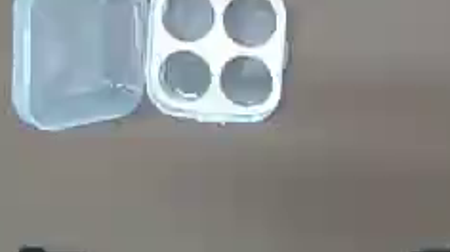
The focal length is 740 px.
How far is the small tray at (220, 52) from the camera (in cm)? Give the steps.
Physical size: about 18.9 cm
Edge pixels: (14, 53), (286, 53)
Apparent size = 286 - 14 = 272 px
Distance from the camera = focal length * physical size / apparent size = 740 * 18.9 / 272 = 51.4 cm
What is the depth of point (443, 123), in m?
0.58
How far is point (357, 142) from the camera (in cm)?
58.2
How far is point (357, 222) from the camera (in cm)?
59.0
